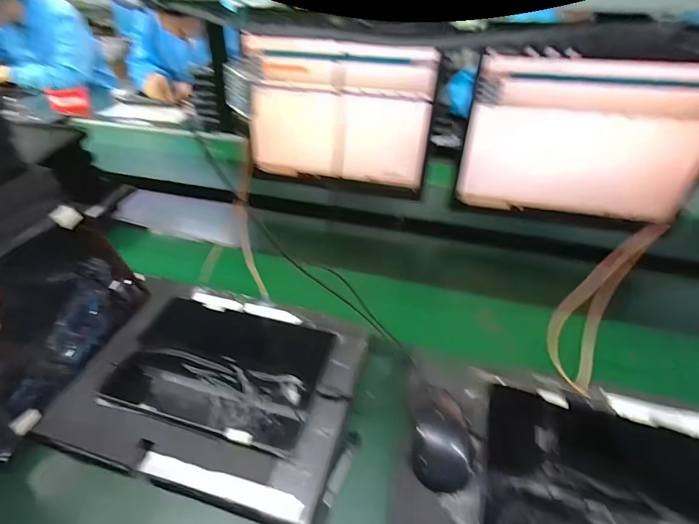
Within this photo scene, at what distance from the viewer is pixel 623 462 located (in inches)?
22.76

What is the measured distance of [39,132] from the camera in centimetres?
66.3

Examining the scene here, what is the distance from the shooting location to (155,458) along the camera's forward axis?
419 mm

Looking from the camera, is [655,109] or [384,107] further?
[384,107]

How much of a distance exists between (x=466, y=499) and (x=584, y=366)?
229 mm

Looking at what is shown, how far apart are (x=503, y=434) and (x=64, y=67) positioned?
72.93 inches

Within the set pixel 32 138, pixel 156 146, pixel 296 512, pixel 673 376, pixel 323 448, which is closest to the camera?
pixel 296 512

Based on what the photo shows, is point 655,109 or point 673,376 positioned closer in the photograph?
point 655,109

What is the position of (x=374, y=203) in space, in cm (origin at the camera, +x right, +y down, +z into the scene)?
(4.9, -11.8, 82.7)

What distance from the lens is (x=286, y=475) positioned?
412 mm

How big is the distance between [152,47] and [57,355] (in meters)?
1.39

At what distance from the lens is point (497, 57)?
0.61m

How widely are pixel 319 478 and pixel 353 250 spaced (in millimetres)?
512

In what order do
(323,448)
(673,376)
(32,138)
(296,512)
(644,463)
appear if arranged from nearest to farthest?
(296,512), (323,448), (644,463), (32,138), (673,376)

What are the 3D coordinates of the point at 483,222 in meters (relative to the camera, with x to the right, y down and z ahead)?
(0.249, -0.073, 0.782)

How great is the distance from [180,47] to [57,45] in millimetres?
541

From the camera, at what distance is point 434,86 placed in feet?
2.21

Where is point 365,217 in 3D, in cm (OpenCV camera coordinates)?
(3.1, -9.1, 84.5)

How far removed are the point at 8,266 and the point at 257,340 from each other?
1.143 feet

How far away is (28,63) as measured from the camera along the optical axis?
1.41 m

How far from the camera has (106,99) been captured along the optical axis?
1667 mm

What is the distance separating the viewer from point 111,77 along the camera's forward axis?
1.77 meters

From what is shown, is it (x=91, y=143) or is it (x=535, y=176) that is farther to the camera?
(x=91, y=143)
